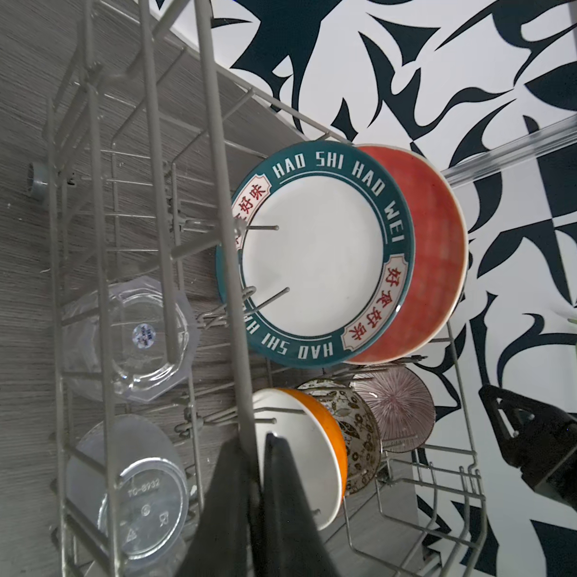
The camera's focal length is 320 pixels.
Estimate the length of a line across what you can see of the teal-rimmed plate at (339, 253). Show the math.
Physical size: about 19.6 cm
Opposite edges: (313, 141), (339, 362)
Size in pixels = sqrt((339 - 313)^2 + (362 - 141)^2) = 223 px
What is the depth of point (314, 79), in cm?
54.0
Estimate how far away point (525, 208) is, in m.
0.644
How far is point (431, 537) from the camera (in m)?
0.644
